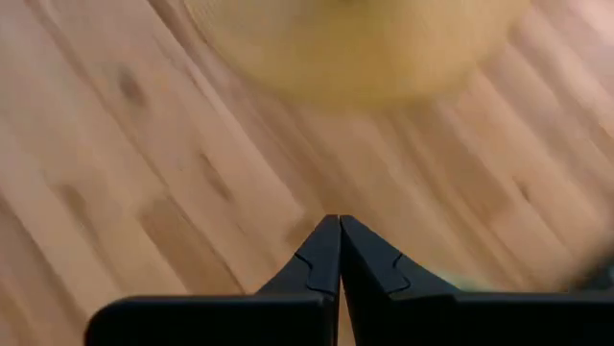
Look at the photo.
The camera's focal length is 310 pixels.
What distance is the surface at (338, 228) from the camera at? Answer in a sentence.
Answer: The camera is separated from the surface at (338, 228) by 9.3 centimetres.
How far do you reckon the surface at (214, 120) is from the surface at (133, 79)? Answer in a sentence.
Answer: A string stretched from the surface at (214, 120) to the surface at (133, 79) would measure 8.6 centimetres.
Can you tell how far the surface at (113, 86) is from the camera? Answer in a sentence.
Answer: The depth at the surface at (113, 86) is 29.1 centimetres.
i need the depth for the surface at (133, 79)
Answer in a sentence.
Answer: The surface at (133, 79) is at a depth of 29.1 centimetres.
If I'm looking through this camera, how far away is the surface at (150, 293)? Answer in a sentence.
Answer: Looking through the camera, the surface at (150, 293) is about 28.1 centimetres away.
